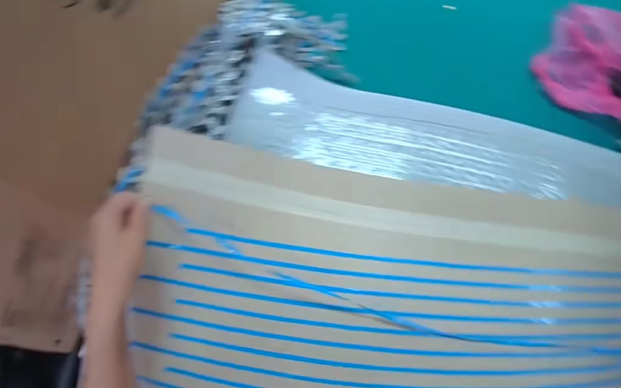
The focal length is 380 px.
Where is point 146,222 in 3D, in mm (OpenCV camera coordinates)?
(-197, 34, 424)

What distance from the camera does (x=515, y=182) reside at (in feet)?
1.657

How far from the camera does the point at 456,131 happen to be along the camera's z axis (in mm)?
554

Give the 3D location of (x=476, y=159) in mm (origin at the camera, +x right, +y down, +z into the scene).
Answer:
(251, -54, 533)

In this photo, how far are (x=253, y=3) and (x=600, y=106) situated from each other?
0.650 metres

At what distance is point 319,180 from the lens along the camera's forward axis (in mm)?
525

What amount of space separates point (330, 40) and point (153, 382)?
61.0 cm

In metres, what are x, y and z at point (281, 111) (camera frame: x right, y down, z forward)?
(-0.044, -0.124, 0.557)

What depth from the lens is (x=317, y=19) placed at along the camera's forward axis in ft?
2.182

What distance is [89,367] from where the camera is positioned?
300mm

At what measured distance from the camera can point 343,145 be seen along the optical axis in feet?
1.793

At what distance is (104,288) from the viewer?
1.061ft

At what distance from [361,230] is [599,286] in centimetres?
34.8

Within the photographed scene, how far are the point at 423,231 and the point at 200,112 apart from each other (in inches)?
14.02

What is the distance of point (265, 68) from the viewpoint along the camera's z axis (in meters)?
0.568

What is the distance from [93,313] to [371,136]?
17.15 inches

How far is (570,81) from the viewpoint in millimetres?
541
